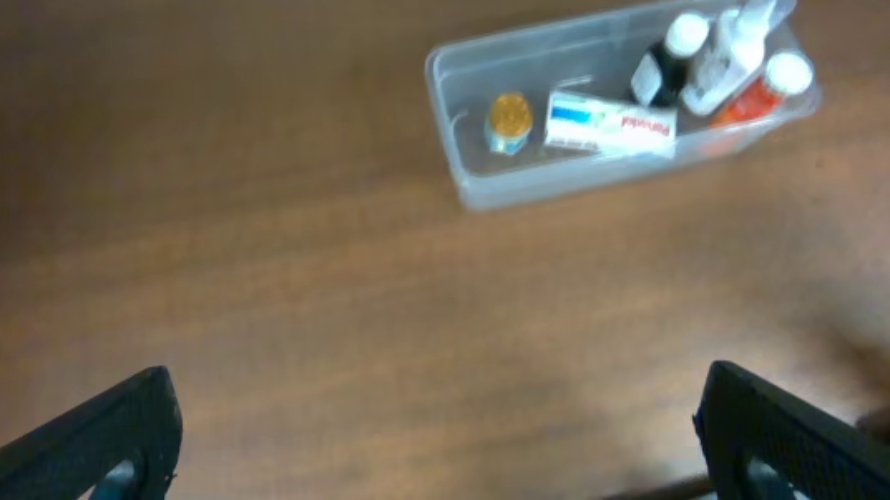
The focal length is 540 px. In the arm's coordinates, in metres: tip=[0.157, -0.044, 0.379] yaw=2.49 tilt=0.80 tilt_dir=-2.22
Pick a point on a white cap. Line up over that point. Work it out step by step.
White cap: pixel (688, 32)
Going straight down, the gripper lands at: (442, 391)
Gap right in the image ≈ 0.203 m
Gap up in the image ≈ 0.284 m
Image right, in the arm's axes = (cos(yaw), sin(yaw)) = (cos(2.49), sin(2.49)) = (-0.795, 0.606)
Image up, in the arm's axes = (-sin(yaw), cos(yaw)) = (-0.606, -0.795)
Move = gap right × image right + gap up × image up = 0.203 × (-0.795, 0.606) + 0.284 × (-0.606, -0.795) = (-0.333, -0.103) m
Target = tip + move = (0.157, -0.044) + (-0.333, -0.103) = (-0.176, -0.147) m
Distance to move = √((-0.333)² + (-0.103)²) = 0.349 m
Already lined up (within 0.02 m)? 0.349 ≥ 0.02, so no
